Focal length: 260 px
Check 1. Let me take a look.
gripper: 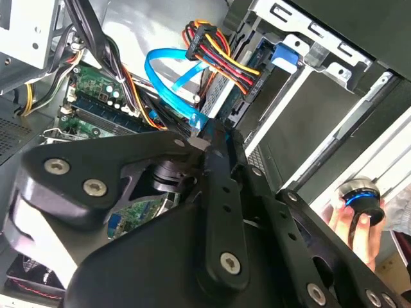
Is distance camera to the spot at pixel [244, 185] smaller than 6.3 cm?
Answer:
no
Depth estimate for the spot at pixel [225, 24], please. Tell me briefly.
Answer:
13.9 cm, roughly.
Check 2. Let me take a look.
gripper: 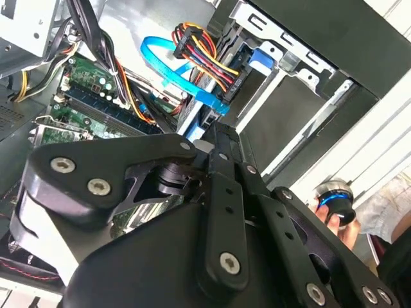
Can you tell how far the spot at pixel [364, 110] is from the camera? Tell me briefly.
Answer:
Maybe 18.2 cm.
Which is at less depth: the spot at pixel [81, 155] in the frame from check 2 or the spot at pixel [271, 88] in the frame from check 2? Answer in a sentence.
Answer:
The spot at pixel [81, 155] in the frame from check 2 is nearer the lens.
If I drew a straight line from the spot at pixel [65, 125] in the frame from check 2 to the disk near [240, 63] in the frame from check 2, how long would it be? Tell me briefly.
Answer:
About 27.7 cm, straight-line.
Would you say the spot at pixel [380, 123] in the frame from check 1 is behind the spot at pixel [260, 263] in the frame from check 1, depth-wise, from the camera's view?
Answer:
yes
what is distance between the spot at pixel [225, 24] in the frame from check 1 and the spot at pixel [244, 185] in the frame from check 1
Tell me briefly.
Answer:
8.8 cm
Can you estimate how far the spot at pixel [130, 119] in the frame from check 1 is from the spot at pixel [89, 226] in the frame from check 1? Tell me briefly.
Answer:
Roughly 27.0 cm in a straight line.
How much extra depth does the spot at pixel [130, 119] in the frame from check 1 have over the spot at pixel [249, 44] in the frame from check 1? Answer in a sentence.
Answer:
Depth difference is 14.0 cm.
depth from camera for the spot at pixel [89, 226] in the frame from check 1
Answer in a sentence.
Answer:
The camera is 6.7 cm from the spot at pixel [89, 226] in the frame from check 1.
